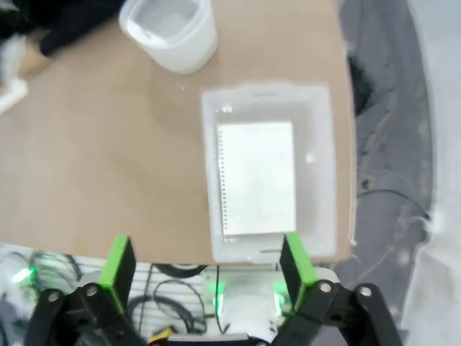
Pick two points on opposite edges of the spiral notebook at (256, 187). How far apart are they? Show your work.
Real size ≈ 21.0 cm
Edges: (254, 123), (259, 233)
Size in pixels = sqrt((259 - 254)^2 + (233 - 123)^2) = 110 px
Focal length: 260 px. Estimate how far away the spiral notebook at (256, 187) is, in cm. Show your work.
Depth = focal length * real size / size in pixels = 260 * 21.0 / 110 = 49.6 cm
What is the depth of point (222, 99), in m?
0.425
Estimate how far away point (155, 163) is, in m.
0.503
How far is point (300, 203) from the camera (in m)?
0.495
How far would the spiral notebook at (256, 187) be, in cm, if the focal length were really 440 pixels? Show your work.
Depth = focal length * real size / size in pixels = 440 * 21.0 / 110 = 84.0 cm
